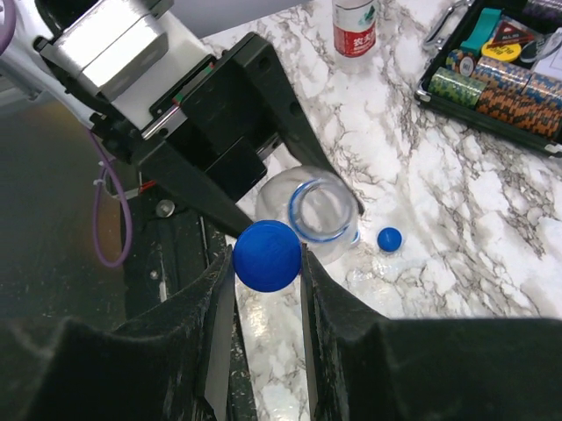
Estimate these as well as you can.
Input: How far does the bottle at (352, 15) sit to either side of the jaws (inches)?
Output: Roughly 3.9 inches right for the bottle at (352, 15).
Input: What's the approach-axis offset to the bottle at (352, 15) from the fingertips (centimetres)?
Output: 40.4 centimetres in the pointing direction.
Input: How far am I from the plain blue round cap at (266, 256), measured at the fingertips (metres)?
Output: The fingertips are 0.008 metres from the plain blue round cap at (266, 256).
